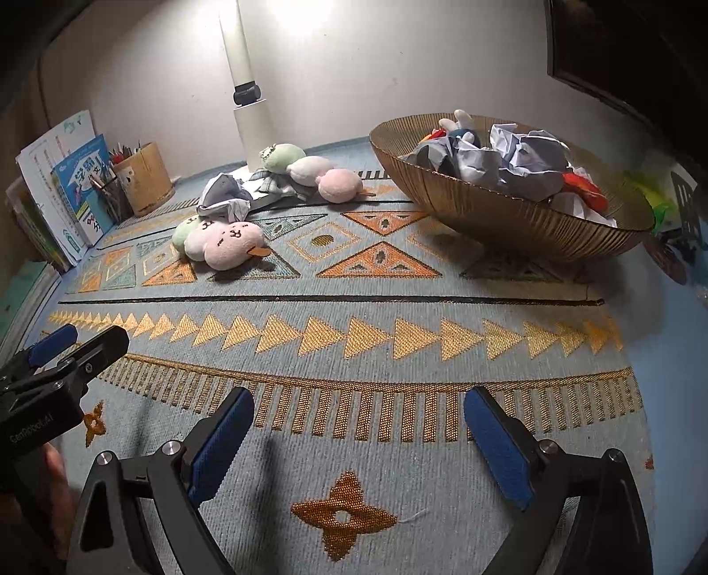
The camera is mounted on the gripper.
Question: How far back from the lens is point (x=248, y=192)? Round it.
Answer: It's 25 cm away.

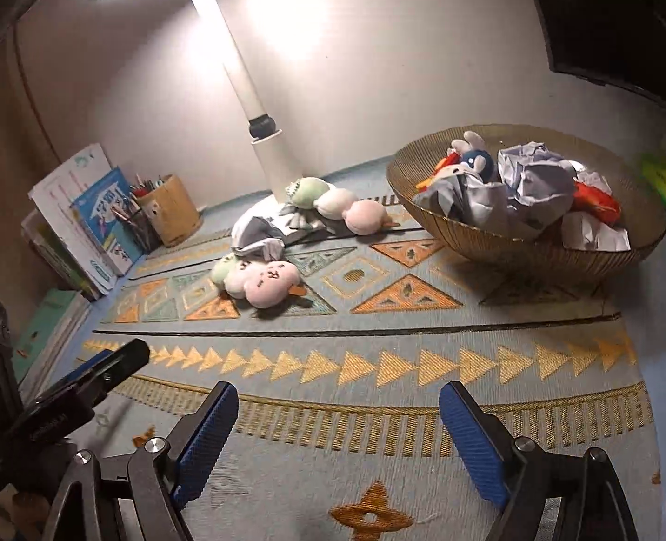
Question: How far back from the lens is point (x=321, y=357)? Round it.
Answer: It's 20 cm away.

